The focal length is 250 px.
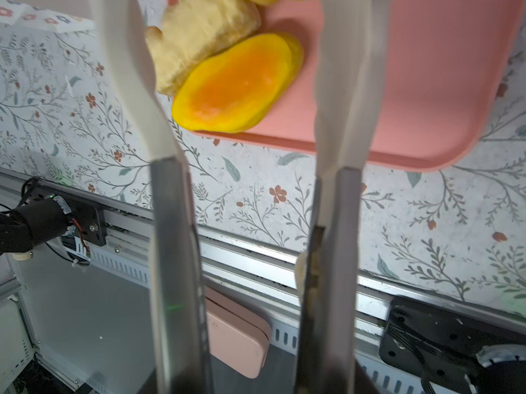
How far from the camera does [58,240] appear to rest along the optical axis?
1.583 feet

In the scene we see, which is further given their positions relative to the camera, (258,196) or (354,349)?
(258,196)

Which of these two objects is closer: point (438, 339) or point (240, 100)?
point (240, 100)

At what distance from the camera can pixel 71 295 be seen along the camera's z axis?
1.747 feet

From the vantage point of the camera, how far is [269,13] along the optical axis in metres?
0.209

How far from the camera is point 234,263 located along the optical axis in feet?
1.028

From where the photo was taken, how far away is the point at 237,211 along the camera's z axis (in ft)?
0.949

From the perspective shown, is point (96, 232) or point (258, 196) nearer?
point (258, 196)

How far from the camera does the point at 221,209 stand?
0.298 meters

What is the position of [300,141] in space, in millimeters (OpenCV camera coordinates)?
(34, -49, 231)

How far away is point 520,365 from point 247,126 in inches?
10.79

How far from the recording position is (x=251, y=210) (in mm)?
281

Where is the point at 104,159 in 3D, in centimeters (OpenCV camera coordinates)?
(-22.8, -5.2, 35.8)

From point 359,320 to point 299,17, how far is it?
27.4 centimetres

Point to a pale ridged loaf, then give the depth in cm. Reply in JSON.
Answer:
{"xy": [206, 31], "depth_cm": 17.9}

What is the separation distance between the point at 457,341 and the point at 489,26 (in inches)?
8.96

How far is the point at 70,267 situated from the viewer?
0.498 meters

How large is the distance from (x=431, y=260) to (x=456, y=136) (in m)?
0.099
